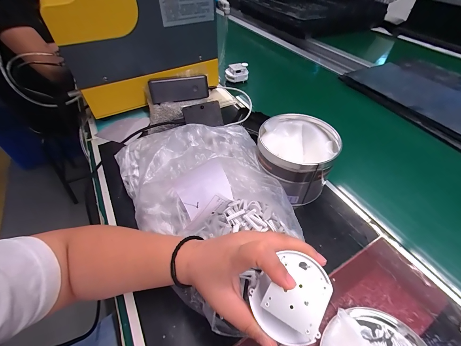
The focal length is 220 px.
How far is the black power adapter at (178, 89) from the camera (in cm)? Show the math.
Opposite edges: (149, 92), (208, 85)
Physical span ≈ 13.4 cm
Apparent span = √((208 - 149)² + (92 - 85)²) = 59 px
Distance = focal length × physical span / apparent span = 220 × 13.4 / 59 = 50.0 cm
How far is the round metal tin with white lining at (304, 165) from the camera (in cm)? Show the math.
Opposite edges: (298, 113), (298, 206)
Physical span ≈ 16.2 cm
Apparent span = 206 - 113 = 93 px
Distance = focal length × physical span / apparent span = 220 × 16.2 / 93 = 38.3 cm
